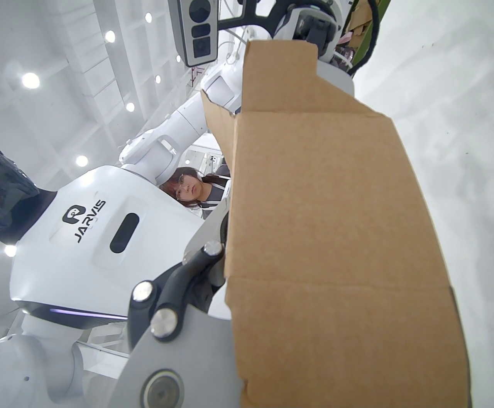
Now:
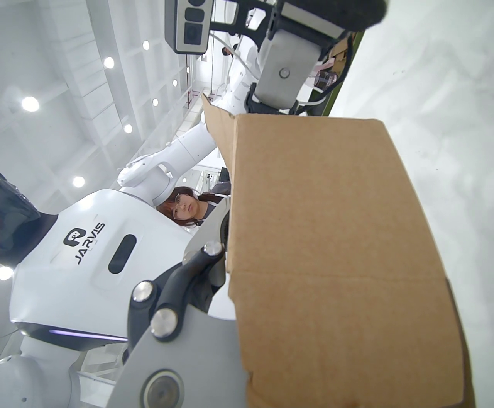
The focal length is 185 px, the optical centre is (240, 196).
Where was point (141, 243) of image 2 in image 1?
[143, 223]
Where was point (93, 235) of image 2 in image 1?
[93, 213]
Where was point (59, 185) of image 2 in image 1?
[62, 164]
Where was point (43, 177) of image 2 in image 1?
[46, 156]
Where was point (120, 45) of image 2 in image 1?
[122, 17]
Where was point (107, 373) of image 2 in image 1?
[113, 345]
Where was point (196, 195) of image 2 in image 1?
[200, 176]
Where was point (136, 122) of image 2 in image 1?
[138, 100]
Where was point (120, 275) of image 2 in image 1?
[122, 255]
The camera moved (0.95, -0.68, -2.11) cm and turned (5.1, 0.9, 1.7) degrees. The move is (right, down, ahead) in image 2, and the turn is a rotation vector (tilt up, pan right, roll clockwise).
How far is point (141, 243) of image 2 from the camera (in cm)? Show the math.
In image 1: (143, 223)
Lens distortion: small
Corrected for the turn = (143, 223) rotated by (-5.1, -0.9, -1.7) degrees = (139, 243)
Shift in x = 139 − 141 = -2 px, too small to triangulate
Estimated depth ≈ 33.8 cm
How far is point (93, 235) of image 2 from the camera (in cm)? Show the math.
In image 1: (93, 213)
Lens distortion: small
Corrected for the turn = (93, 213) rotated by (-5.1, -0.9, -1.7) degrees = (87, 235)
Shift in x = 87 − 93 = -6 px, too small to triangulate
Estimated depth ≈ 29.6 cm
